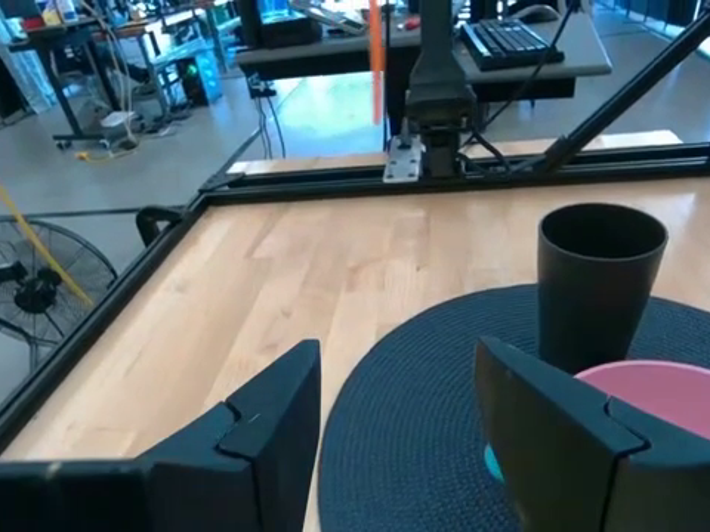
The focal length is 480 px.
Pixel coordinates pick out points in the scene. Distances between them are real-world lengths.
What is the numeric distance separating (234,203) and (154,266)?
0.181 metres

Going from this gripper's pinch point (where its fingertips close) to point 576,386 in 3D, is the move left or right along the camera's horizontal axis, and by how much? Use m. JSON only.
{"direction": "right", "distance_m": 0.028}

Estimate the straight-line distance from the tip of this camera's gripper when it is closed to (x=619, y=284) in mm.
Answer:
239

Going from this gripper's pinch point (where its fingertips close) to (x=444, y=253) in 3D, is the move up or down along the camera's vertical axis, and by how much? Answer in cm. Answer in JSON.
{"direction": "up", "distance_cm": 3.5}

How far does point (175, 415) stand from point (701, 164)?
693 mm

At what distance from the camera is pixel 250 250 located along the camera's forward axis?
0.623 metres

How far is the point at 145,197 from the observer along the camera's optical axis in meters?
3.115

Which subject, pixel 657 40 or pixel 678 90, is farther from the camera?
pixel 657 40

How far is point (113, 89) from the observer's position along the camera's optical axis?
443.7 cm

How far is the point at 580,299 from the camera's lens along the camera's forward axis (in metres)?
0.308

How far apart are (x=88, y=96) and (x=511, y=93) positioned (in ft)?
16.308

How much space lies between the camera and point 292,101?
13.588 ft

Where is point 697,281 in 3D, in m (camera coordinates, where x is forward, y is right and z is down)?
(0.459, 0.329, 0.015)

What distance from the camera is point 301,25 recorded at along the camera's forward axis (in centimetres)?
105.4

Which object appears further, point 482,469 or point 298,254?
point 298,254

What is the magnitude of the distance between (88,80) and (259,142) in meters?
2.237

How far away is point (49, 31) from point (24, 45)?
21.6 cm

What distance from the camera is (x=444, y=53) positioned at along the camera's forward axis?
0.611 metres

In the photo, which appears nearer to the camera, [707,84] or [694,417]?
[694,417]

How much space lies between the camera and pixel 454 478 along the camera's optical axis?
323 millimetres

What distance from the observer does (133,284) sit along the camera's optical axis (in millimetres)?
573

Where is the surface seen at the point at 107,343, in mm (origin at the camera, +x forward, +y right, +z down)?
(498, -261, 82)

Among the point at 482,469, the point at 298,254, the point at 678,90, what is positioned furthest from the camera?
the point at 678,90

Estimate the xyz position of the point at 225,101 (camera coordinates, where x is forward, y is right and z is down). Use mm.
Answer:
(4977, -1351, -1718)

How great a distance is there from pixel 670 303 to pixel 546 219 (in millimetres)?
190

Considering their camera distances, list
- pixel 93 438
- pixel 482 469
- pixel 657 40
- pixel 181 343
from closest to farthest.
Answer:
1. pixel 482 469
2. pixel 93 438
3. pixel 181 343
4. pixel 657 40

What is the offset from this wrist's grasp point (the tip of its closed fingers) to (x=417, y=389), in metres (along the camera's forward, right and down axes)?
(0.282, 0.042, 0.081)
